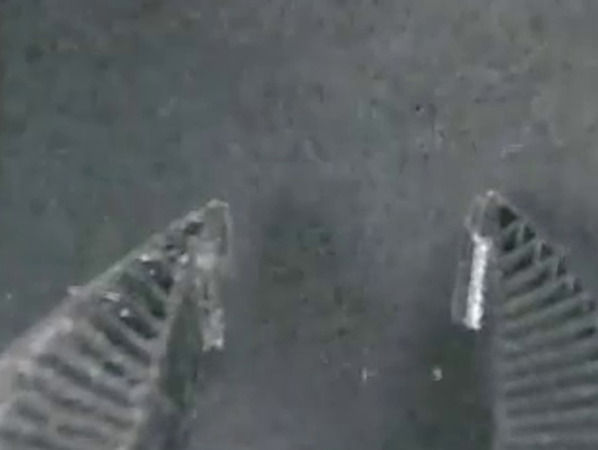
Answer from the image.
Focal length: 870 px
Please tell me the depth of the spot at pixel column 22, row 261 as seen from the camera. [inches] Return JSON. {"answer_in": 5.4}
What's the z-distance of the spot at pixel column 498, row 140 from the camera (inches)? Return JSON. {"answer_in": 5.3}
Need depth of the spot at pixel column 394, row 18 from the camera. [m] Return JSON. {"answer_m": 0.129}
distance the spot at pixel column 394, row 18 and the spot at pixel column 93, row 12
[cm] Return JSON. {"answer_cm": 4.5}
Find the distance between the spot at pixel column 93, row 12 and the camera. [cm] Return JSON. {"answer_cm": 12.8}
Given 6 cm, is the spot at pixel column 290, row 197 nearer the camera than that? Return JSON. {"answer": false}
